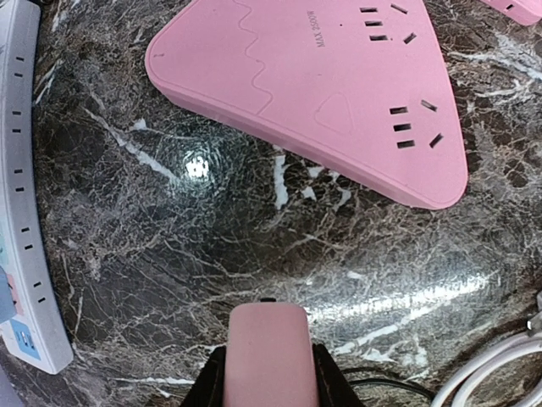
Query: How far should you strafe to line up with the pink charger at x=341, y=84? Give it in mm. No need to be exact. Return JSON. Positive means right.
Result: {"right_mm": 24}
Query: Find the depth of the pink charger at x=341, y=84. Give it in mm. No need to be exact. Return JSON.
Result: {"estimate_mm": 93}
